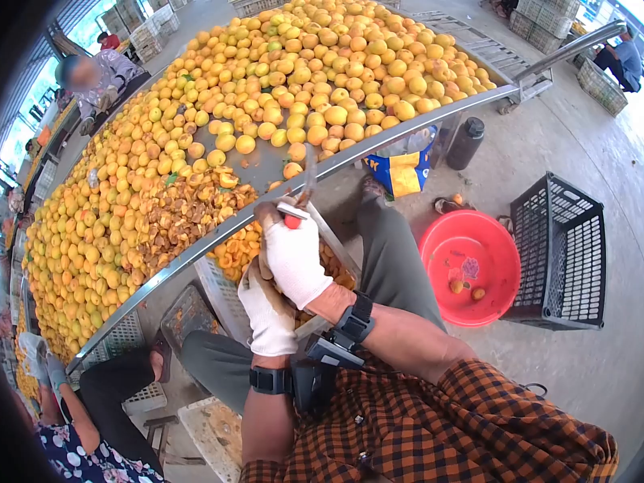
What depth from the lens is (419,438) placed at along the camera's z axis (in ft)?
0.47

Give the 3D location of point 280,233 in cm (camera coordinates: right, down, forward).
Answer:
(-4.5, -0.8, 26.3)

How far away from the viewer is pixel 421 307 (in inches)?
15.71

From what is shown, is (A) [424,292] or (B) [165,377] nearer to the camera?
(A) [424,292]

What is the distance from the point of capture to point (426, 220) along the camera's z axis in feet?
2.83

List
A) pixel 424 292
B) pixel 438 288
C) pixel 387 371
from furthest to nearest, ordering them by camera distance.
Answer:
1. pixel 438 288
2. pixel 424 292
3. pixel 387 371

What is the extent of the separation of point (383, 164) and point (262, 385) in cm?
70.6

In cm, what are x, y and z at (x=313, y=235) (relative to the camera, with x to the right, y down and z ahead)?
(-1.0, -0.7, 28.4)

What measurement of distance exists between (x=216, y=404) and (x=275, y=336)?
0.81 m

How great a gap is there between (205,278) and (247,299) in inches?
15.19

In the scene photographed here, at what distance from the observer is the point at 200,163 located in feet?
1.69

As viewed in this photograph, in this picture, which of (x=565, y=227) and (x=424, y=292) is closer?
(x=424, y=292)

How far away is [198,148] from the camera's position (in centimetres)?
54.7

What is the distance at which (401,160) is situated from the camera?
0.72 m

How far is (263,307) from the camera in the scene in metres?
0.29

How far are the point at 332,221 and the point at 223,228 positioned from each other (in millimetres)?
530

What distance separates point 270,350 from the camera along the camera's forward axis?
281 millimetres

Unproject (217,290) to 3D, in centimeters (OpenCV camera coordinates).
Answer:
(-29.0, 13.2, 62.4)

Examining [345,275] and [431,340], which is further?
[345,275]

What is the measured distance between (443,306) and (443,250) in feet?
0.65

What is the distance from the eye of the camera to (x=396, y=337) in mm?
246

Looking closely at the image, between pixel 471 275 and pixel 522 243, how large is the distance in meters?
0.24

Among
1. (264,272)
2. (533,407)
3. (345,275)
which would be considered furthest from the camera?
(345,275)
